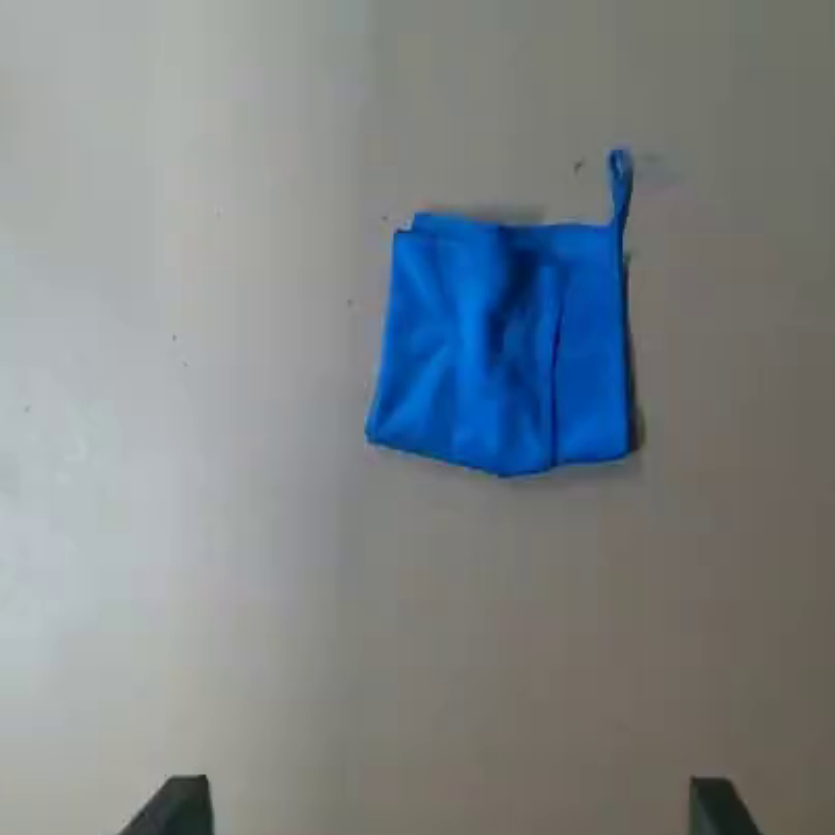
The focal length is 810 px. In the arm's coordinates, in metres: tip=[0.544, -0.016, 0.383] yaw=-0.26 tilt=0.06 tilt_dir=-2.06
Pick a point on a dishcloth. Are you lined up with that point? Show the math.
Dishcloth: at (502, 344)
Where the gripper would land: (497, 485)
Offset right in the picture ≈ 0.004 m
Offset up in the picture ≈ 0.090 m
Picture right, in the arm's axes = (cos(yaw), sin(yaw)) = (cos(-0.26), sin(-0.26)) = (0.966, -0.257)
Picture up, in the arm's axes = (-sin(yaw), cos(yaw)) = (0.257, 0.966)
Move = offset right * picture right + offset up * picture up = 0.004 * (0.966, -0.257) + 0.090 * (0.257, 0.966) = (0.027, 0.086) m
New position = tip + move = (0.544, -0.016) + (0.027, 0.086) = (0.571, 0.070) m
Distance to move = sqrt(0.027^2 + 0.086^2) = 0.090 m
Lined up (within 0.02 m)? 0.090 >= 0.02, so no
